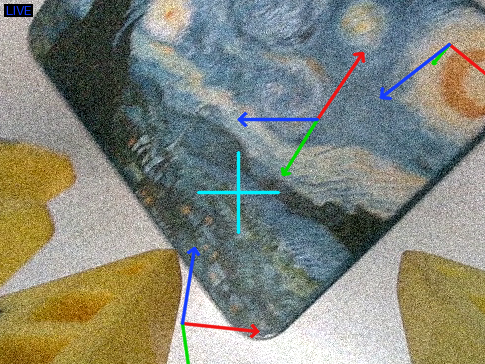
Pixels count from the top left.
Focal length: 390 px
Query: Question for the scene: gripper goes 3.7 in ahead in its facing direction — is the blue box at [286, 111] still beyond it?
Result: No
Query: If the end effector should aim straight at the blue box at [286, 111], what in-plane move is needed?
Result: 0.0 in left, then 0.8 in up
